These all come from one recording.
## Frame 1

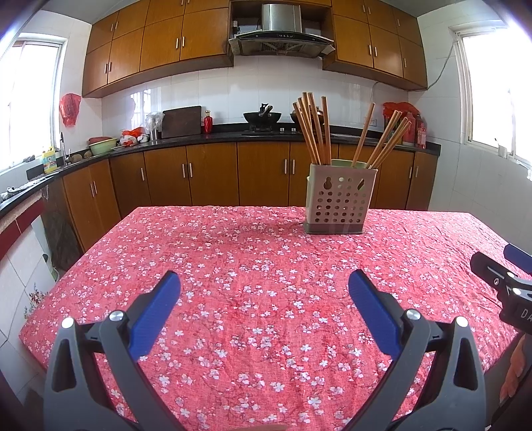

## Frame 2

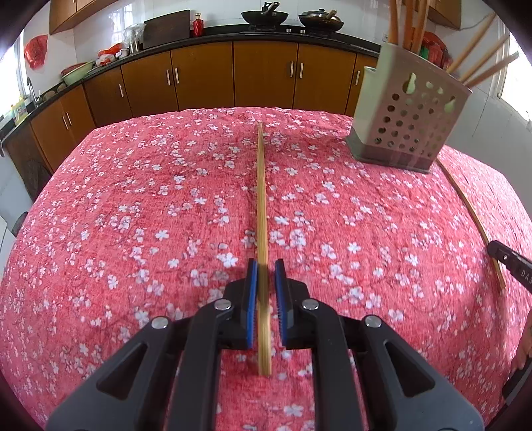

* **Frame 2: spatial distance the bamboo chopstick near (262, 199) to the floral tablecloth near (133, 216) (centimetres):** 11.2
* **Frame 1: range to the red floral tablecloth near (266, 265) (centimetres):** 31.3
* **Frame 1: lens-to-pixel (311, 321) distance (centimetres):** 21.5
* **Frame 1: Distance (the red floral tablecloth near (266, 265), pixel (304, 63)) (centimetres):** 203.9
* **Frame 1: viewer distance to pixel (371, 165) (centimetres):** 34.1
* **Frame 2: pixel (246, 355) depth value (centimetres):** 9.4
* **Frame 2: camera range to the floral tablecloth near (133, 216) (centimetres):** 15.0
